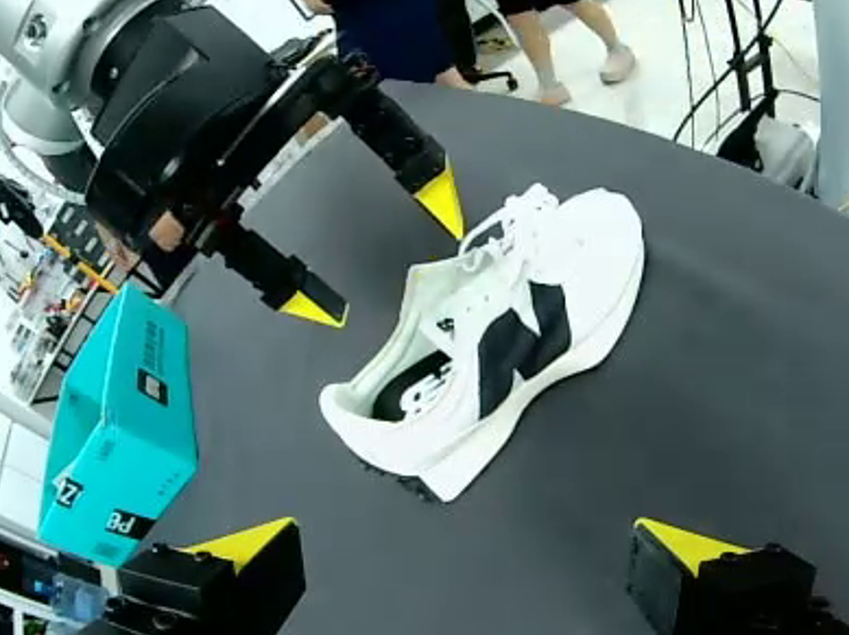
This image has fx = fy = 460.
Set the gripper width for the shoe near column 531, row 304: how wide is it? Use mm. 121 mm
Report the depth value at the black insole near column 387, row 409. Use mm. 339 mm
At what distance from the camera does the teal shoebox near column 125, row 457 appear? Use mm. 454 mm
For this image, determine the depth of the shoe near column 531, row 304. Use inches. 12.3 in
